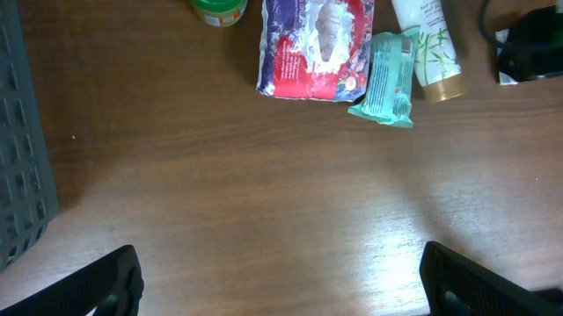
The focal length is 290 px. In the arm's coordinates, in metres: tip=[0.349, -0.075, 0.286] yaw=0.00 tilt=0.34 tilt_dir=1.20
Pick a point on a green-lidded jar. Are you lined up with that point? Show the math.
Green-lidded jar: at (220, 12)
Going straight down, the gripper lands at: (254, 153)
Error right in the picture ≈ -0.036 m
Error up in the picture ≈ 0.155 m
Picture right, in the arm's axes = (cos(yaw), sin(yaw)) = (cos(0.00), sin(0.00)) = (1.000, 0.000)
Picture up, in the arm's axes = (-sin(yaw), cos(yaw)) = (0.000, 1.000)
Move = error right · picture right + error up · picture up = -0.036 · (1.000, 0.000) + 0.155 · (0.000, 1.000) = (-0.036, 0.155) m
New position = tip + move = (0.349, -0.075) + (-0.036, 0.155) = (0.313, 0.080) m
Distance to move = √((-0.036)² + 0.155²) = 0.159 m
Lined up (within 0.02 m)? 0.159 ≥ 0.02, so no
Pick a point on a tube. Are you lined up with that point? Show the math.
Tube: at (446, 75)
Going straight down, the gripper lands at: (254, 153)
Error right in the picture ≈ 0.238 m
Error up in the picture ≈ 0.103 m
Picture right, in the arm's axes = (cos(yaw), sin(yaw)) = (cos(0.00), sin(0.00)) = (1.000, 0.000)
Picture up, in the arm's axes = (-sin(yaw), cos(yaw)) = (0.000, 1.000)
Move = error right · picture right + error up · picture up = 0.238 · (1.000, 0.000) + 0.103 · (0.000, 1.000) = (0.238, 0.103) m
New position = tip + move = (0.349, -0.075) + (0.238, 0.103) = (0.587, 0.028) m
Distance to move = √(0.238² + 0.103²) = 0.259 m
Lined up (within 0.02 m)? 0.259 ≥ 0.02, so no
